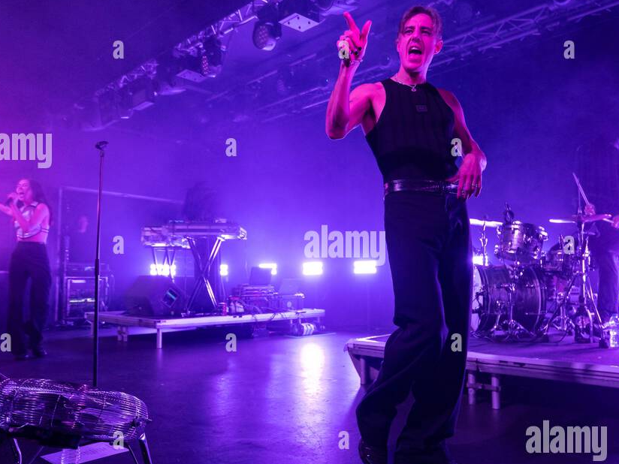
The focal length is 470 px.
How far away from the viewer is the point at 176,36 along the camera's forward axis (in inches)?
274

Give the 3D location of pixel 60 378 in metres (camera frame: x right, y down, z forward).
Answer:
(-2.43, 1.45, 4.71)

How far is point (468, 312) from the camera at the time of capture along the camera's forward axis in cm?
229

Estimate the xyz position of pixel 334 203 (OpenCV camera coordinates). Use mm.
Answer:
(670, -673, 12037)

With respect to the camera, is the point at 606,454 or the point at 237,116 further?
the point at 237,116

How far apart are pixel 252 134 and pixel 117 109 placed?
4110 millimetres

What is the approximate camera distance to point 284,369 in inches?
212

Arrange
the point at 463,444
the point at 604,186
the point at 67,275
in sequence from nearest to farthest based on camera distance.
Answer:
the point at 463,444 → the point at 604,186 → the point at 67,275

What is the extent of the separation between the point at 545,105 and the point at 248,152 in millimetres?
8189

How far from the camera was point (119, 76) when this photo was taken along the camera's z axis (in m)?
8.17

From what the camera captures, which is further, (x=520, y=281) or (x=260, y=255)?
(x=260, y=255)

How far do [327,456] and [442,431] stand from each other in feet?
2.33

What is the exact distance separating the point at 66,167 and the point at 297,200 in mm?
5632

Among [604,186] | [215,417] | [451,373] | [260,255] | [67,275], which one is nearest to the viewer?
[451,373]

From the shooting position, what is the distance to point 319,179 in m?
12.5

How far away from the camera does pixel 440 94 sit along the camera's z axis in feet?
8.18

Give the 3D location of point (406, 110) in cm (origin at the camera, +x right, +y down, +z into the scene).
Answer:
(48, -58, 233)

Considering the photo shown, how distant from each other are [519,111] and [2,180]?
1049cm

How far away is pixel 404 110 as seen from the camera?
2333 millimetres

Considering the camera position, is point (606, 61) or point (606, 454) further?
point (606, 61)

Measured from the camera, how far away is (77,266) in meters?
11.0

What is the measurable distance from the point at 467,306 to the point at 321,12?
231 inches

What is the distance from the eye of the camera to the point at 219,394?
4.14 meters
